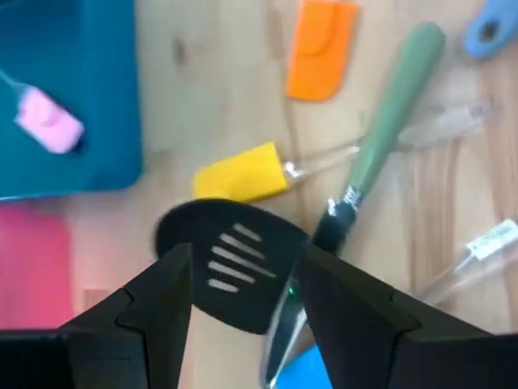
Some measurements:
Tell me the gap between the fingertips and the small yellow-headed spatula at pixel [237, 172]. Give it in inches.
4.6 in
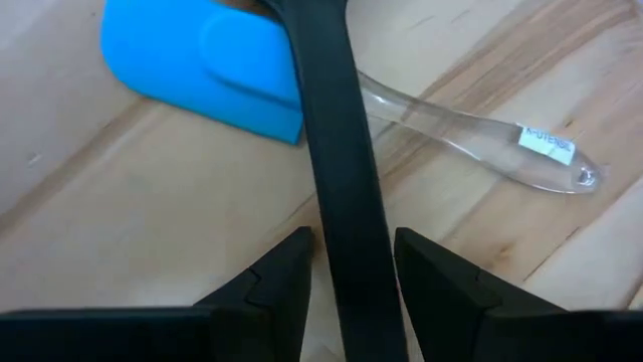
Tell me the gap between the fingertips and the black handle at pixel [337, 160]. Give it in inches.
1.2 in
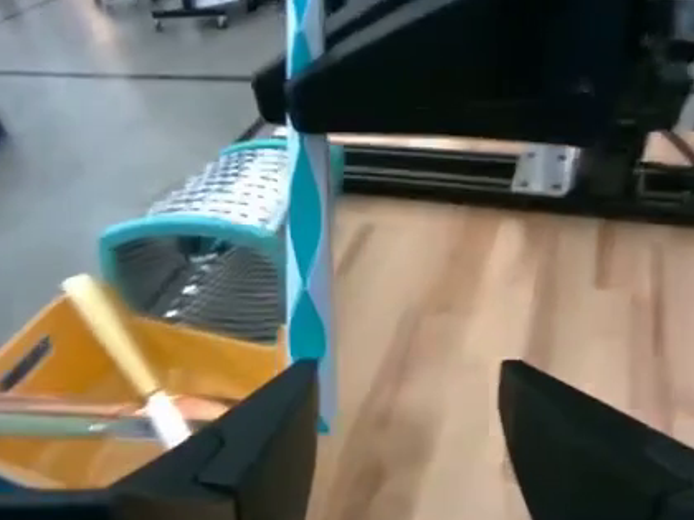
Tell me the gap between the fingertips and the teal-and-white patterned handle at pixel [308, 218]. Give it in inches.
1.7 in
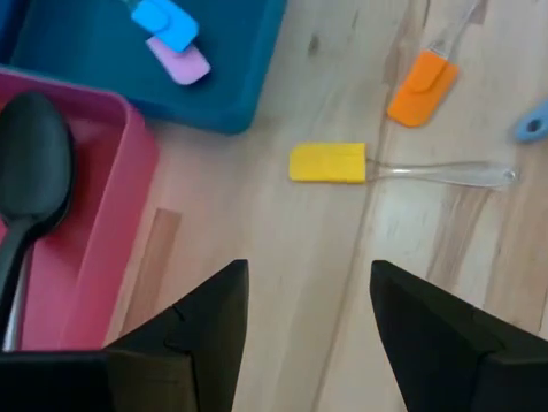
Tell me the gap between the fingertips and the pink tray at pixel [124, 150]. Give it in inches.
7.6 in
